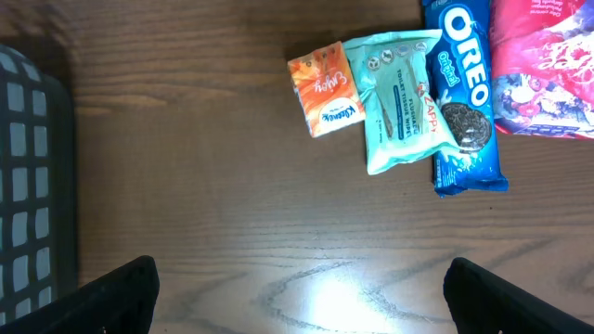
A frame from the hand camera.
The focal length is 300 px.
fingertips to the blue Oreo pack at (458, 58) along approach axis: 200mm
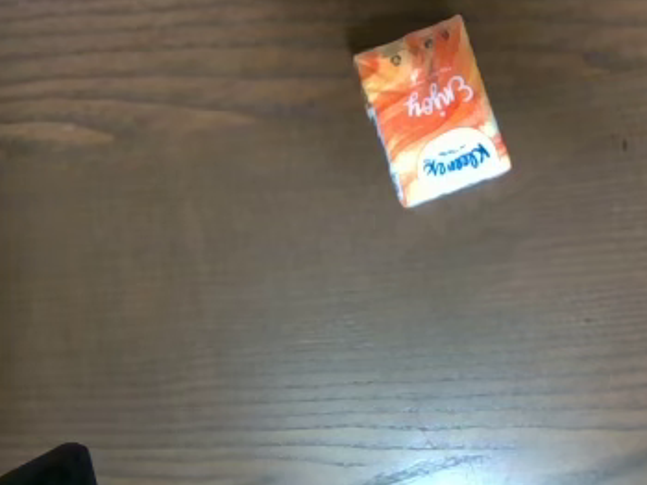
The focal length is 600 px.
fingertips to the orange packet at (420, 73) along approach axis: 212mm
